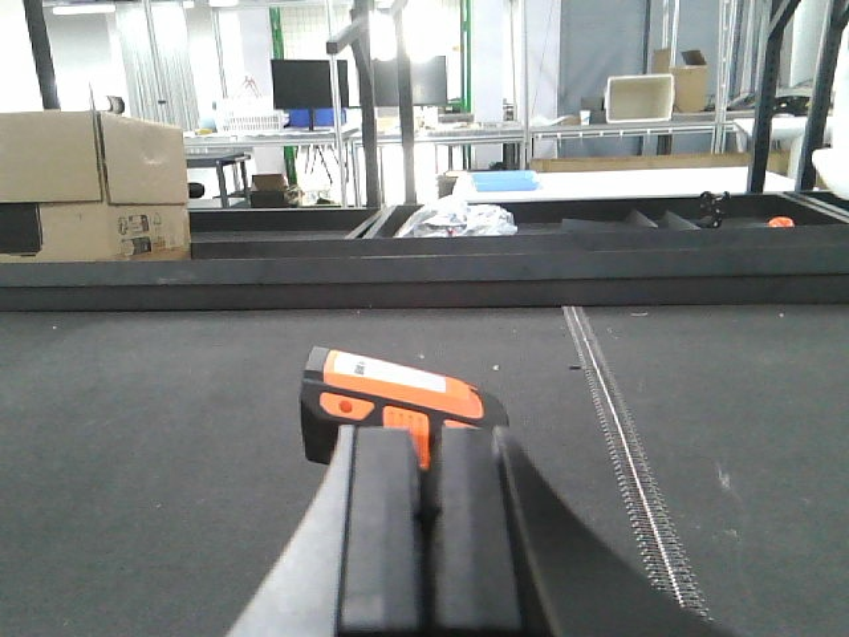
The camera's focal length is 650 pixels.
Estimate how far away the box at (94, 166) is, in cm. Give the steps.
True size ~ 21.5 cm
Endpoints: (94, 113), (94, 259)
Apparent size = 259 - 113 = 146 px
Depth = focal length * true size / apparent size = 650 * 21.5 / 146 = 95.7 cm
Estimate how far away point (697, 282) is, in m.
0.897
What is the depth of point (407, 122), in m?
1.949
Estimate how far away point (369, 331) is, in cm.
86.8
